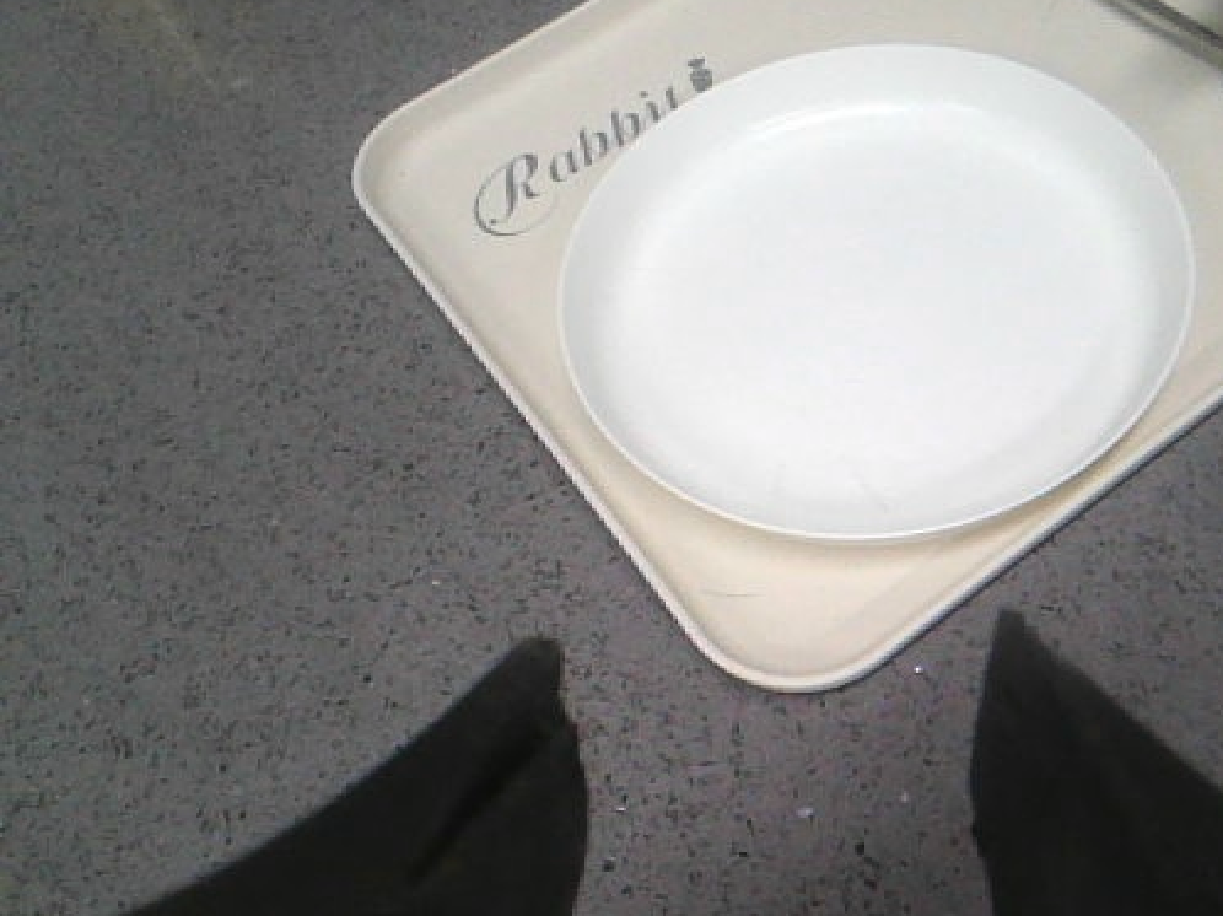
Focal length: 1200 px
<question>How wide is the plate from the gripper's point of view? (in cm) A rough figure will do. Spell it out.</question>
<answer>Eighteen centimetres.</answer>
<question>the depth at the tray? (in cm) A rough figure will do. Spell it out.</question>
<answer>Forty-two centimetres.</answer>
